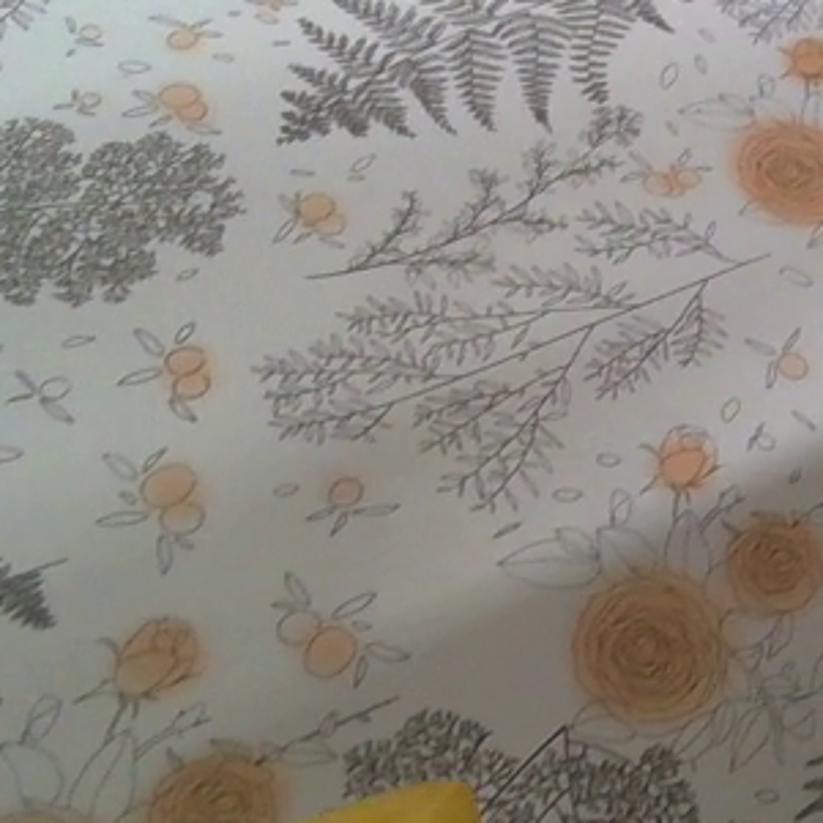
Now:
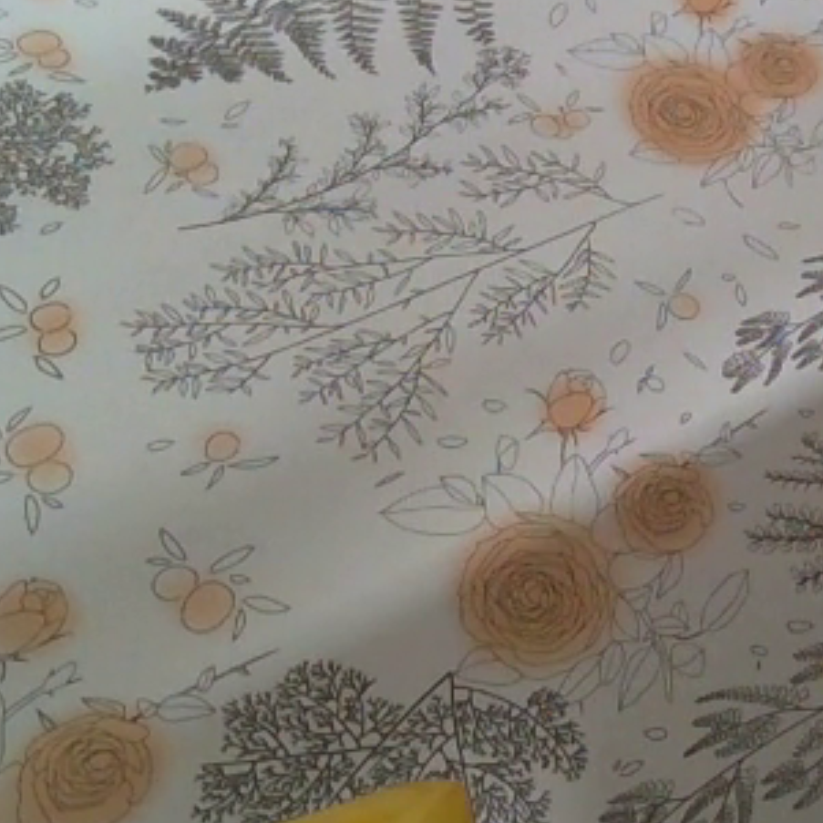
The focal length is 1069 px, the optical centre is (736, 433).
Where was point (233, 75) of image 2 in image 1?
[360, 129]
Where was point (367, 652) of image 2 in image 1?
[484, 703]
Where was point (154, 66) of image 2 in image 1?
[285, 120]
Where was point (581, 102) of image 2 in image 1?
[691, 161]
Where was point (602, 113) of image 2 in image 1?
[712, 172]
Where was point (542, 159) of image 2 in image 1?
[655, 217]
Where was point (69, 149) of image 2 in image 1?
[205, 198]
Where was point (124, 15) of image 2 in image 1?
[258, 69]
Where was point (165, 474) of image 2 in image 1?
[291, 518]
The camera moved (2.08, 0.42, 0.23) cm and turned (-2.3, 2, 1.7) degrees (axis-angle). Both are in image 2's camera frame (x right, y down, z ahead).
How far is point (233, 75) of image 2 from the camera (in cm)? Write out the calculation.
Same point in image 1: (360, 129)
Lens distortion: small
Corrected for the turn = (360, 129) rotated by (2.3, -2, -1.7) degrees = (303, 90)
Disparity in x = 303 - 233 = 70 px
Pixels from centre = 303 - 736 = -433 px
Depth = (focal length * move right - pixels from centre * move ahead) / disparity = (1069 * 2.08 - (-433) * 0.23) / 70 = (2223.52 - (-99.59)) / 70 = 2323.11 / 70 = 33.2 cm
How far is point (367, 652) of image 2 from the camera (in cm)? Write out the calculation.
Same point in image 1: (484, 703)
Lens distortion: small
Corrected for the turn = (484, 703) rotated by (2.3, -2, -1.7) degrees = (454, 668)
Disparity in x = 454 - 367 = 87 px
Pixels from centre = 454 - 736 = -282 px
Depth = (focal length * move right - pixels from centre * move ahead) / disparity = (1069 * 2.08 - (-282) * 0.23) / 87 = (2223.52 - (-64.86)) / 87 = 2288.38 / 87 = 26.3 cm
